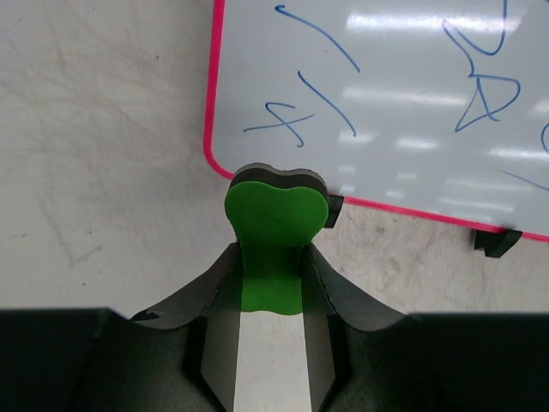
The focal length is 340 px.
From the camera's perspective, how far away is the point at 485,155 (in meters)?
0.225

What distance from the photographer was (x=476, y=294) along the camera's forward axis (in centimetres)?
30.4

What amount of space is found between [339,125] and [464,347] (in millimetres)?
195

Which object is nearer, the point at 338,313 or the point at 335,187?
the point at 338,313

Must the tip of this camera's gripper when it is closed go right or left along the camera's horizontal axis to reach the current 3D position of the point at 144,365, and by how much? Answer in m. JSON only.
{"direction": "left", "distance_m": 0.016}

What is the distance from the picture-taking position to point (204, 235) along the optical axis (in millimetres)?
277

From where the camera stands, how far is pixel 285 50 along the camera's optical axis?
187 millimetres

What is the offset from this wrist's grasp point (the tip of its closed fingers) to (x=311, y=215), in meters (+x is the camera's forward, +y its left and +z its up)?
(-0.016, -0.016, 0.015)

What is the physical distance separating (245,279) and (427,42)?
0.158 meters

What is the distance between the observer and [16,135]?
25.7 cm

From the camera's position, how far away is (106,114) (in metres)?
0.261

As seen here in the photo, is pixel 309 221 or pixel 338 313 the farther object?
pixel 309 221

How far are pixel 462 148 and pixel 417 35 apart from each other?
0.084m

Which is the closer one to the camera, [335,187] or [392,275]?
[335,187]

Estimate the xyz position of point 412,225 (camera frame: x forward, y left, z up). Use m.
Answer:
(0.292, -0.118, -0.012)

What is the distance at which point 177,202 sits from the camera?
0.273 metres

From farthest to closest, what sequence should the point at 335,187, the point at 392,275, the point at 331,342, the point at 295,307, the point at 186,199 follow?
1. the point at 392,275
2. the point at 186,199
3. the point at 335,187
4. the point at 295,307
5. the point at 331,342

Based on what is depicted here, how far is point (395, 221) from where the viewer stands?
0.954ft

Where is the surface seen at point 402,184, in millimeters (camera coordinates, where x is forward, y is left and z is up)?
(242, -91, 20)

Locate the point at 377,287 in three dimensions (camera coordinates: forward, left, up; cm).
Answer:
(29.5, -8.9, -6.7)

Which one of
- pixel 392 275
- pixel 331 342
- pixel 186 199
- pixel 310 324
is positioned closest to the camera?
pixel 331 342

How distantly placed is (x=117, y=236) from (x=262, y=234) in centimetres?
18.3

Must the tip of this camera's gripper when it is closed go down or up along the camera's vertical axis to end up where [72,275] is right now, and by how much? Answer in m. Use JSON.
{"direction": "down", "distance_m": 0.035}

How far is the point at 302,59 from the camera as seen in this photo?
0.190 metres

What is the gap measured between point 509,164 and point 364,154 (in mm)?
102

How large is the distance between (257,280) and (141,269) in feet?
0.538

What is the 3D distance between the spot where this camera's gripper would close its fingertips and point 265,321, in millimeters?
160
